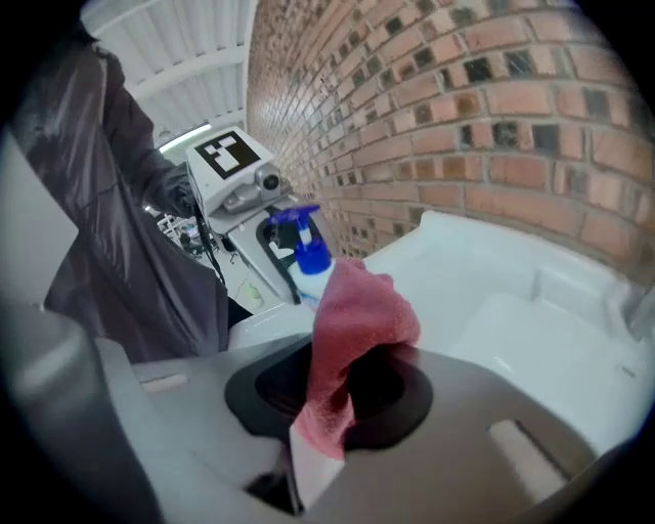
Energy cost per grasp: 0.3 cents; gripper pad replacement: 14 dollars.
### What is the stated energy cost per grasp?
0.3 cents

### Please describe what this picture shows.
A wrist or gripper camera looks out over a pinkish-red cloth and a pump bottle beside a white basin and a brick wall, with a person in dark clothing and a second device bearing a black-and-white marker on the left.

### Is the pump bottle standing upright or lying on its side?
The pump bottle is standing roughly upright.

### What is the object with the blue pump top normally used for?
It is normally used for dispensing a liquid such as soap.

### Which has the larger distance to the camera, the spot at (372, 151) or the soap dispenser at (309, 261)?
The spot at (372, 151)

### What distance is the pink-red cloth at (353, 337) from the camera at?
2.8 inches

